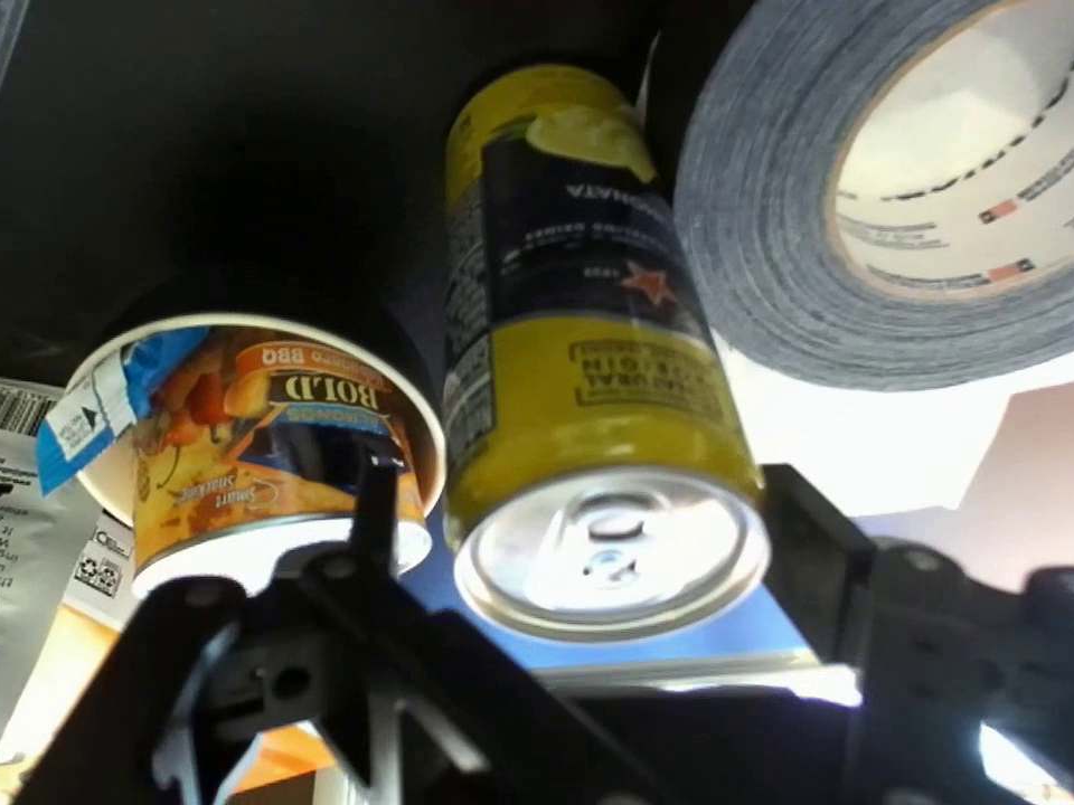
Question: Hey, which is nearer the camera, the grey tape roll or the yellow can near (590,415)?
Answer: the yellow can

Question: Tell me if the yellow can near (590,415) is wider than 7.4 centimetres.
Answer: no

